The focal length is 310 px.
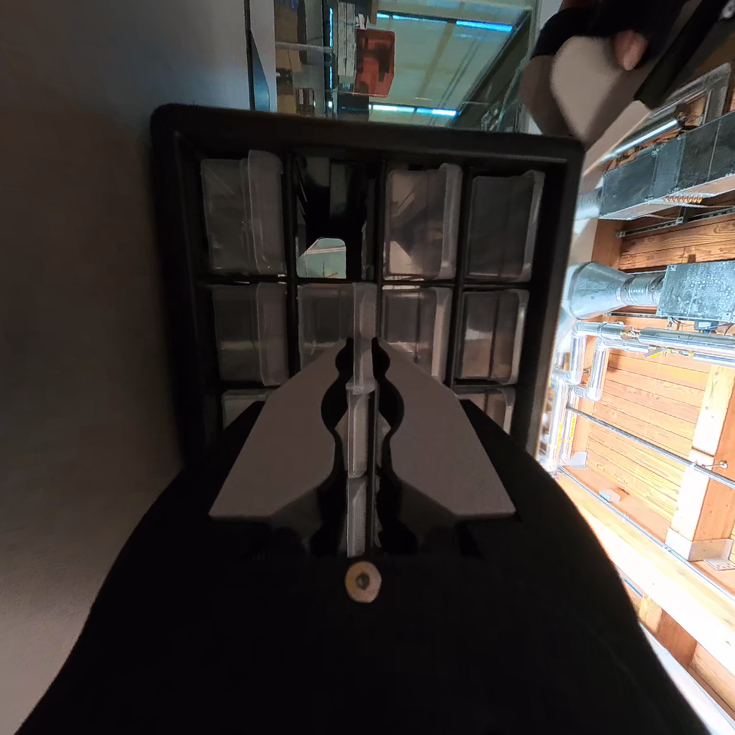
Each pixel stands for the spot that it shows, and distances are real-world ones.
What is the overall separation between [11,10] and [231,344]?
0.400ft

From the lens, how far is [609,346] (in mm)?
2522

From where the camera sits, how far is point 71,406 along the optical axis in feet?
0.328

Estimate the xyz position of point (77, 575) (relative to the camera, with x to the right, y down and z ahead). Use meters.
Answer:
(-0.096, 0.069, 0.102)

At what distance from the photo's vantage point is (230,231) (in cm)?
15.7

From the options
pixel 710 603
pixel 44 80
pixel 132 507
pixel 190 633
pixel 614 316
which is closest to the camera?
pixel 190 633

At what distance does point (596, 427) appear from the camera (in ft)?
10.322

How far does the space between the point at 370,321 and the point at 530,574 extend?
0.382ft

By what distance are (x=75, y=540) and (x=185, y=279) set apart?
0.110 m

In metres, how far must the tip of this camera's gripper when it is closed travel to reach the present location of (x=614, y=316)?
3.632

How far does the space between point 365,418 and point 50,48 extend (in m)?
0.184

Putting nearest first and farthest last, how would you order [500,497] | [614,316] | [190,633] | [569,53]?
1. [190,633]
2. [500,497]
3. [569,53]
4. [614,316]

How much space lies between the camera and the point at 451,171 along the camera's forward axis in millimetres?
157

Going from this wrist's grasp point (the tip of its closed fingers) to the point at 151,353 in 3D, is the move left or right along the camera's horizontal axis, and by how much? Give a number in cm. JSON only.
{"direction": "left", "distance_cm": 10.0}

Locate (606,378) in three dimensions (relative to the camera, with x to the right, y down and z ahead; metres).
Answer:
(2.346, 0.103, 3.021)

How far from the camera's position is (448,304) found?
0.578ft

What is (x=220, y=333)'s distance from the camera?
169mm

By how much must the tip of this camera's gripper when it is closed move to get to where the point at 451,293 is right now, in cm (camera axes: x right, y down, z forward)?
(5.0, -2.9, 2.3)

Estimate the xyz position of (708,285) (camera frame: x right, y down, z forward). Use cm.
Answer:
(184.8, -44.7, 167.2)

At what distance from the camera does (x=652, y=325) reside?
258.2 cm

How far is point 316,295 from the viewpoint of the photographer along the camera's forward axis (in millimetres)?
165

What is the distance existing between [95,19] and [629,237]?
12.391ft

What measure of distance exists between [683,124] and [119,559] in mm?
2832

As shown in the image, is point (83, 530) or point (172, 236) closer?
point (83, 530)

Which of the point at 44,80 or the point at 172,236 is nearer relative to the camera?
the point at 44,80

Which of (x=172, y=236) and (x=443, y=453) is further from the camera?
(x=172, y=236)

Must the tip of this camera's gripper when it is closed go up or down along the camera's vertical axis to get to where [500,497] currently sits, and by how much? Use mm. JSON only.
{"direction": "down", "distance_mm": 42}
